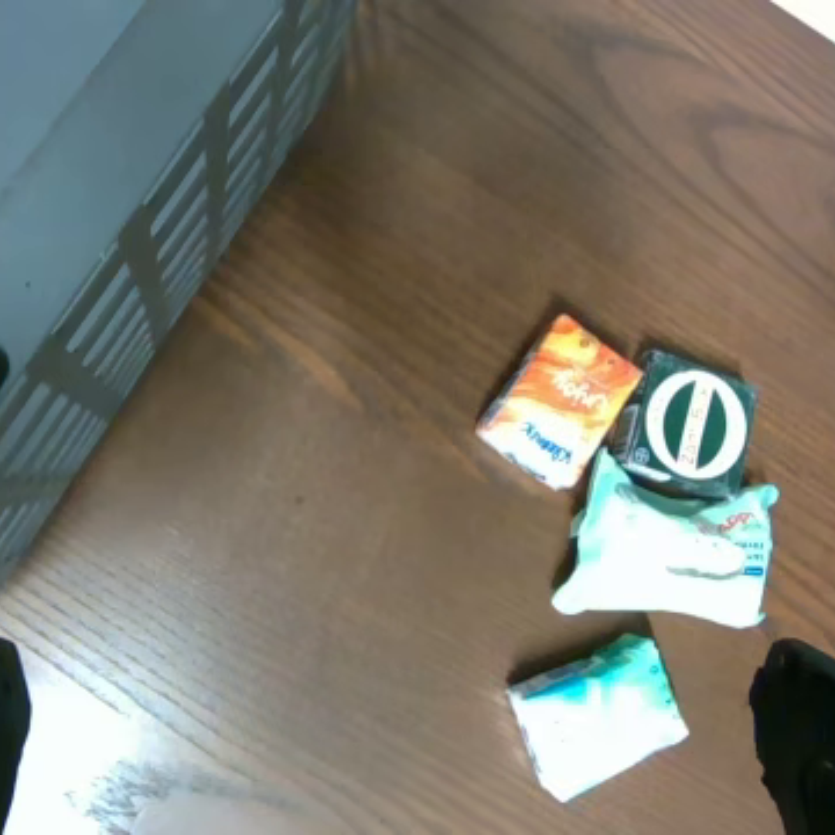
1. Which way must you shift to be aligned with the packet @ <673, 553>: left or right?
Right
2. how far is the packet @ <673, 553> in front of gripper along the direction its pointing
9.0 inches
